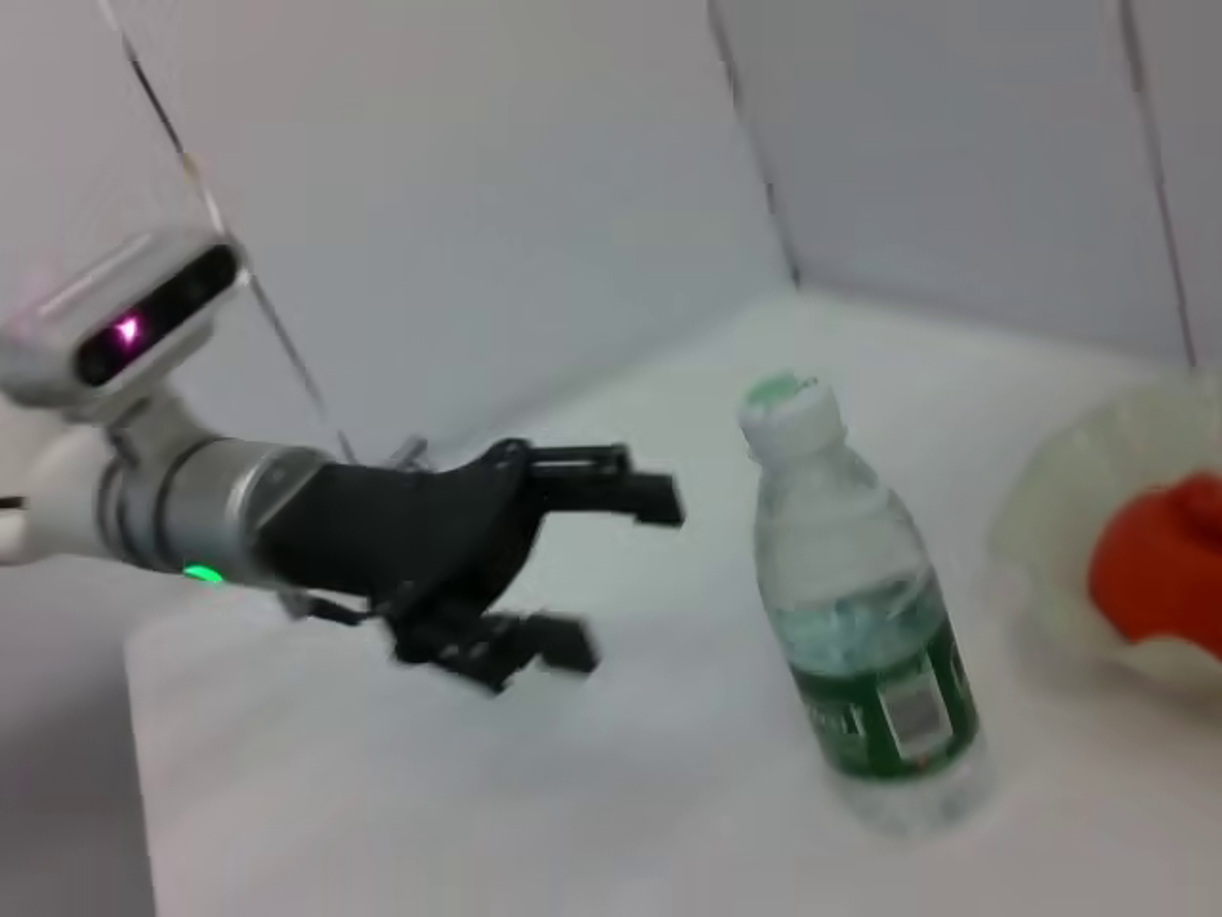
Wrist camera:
- Quick one: in the image, is the fruit plate near (1156, 434) down or up from the bottle?
- up
- Which way across the photo must the bottle be dragged so that it reaches the fruit plate near (1156, 434)? Answer right or left.
- right
- Would a finger opening of 110 mm be wide enough for the bottle?
- yes
